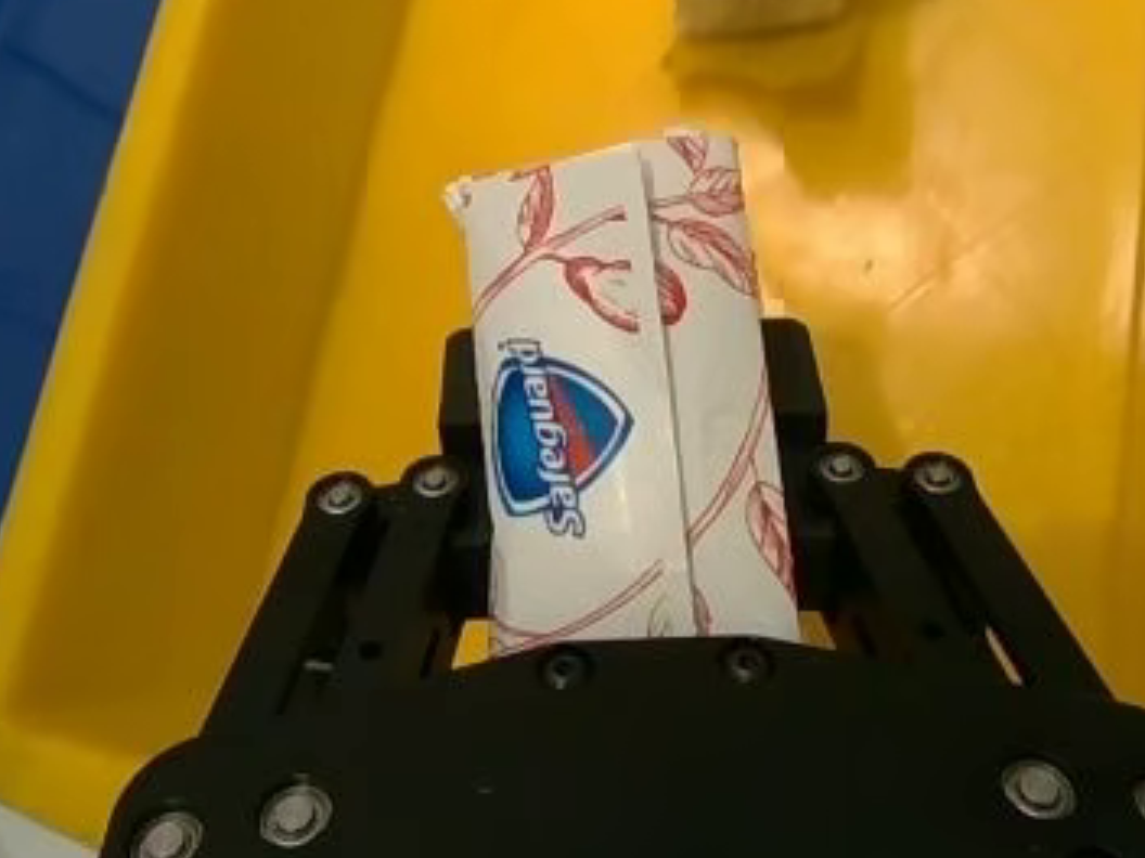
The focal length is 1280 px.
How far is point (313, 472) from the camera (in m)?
0.263
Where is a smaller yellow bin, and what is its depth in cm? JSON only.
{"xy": [268, 89], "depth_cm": 24.4}
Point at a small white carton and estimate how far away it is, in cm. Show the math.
Position in the image: (606, 346)
Endpoints: (479, 409), (764, 382)
Apparent span = sqrt((764 - 479)^2 + (409 - 382)^2) = 286 px
Physical span: about 3.5 cm
Distance = focal length * physical span / apparent span = 1280 * 3.5 / 286 = 15.7 cm
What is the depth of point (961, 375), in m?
0.234
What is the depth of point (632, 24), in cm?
27.5
